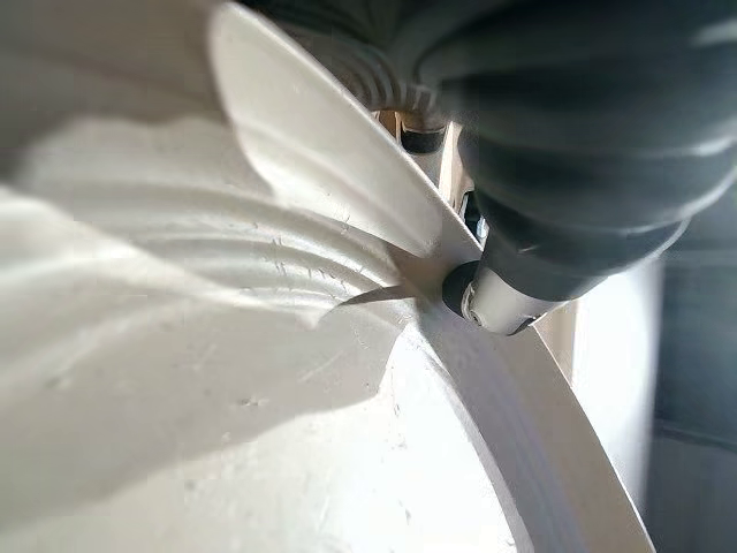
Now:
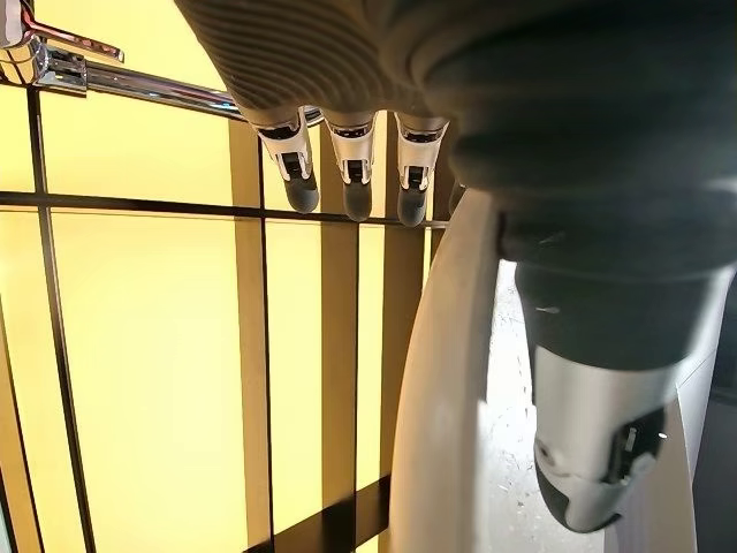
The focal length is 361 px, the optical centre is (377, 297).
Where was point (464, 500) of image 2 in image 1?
moved
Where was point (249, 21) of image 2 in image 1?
moved
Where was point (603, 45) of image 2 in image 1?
on the gripper
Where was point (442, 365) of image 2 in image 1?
moved
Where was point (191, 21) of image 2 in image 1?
moved
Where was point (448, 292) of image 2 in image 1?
moved
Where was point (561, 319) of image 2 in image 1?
on the gripper
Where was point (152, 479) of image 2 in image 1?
out of view
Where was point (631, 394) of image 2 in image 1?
moved
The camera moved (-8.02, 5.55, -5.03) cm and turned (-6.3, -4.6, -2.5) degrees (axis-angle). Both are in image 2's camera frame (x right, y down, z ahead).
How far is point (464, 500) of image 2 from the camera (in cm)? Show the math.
In image 1: it moved, so can't triangulate
Depth by eye ≈ 8.1 cm
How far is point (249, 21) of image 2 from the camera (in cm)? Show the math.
In image 1: it moved, so can't triangulate
Depth by eye ≈ 6.9 cm
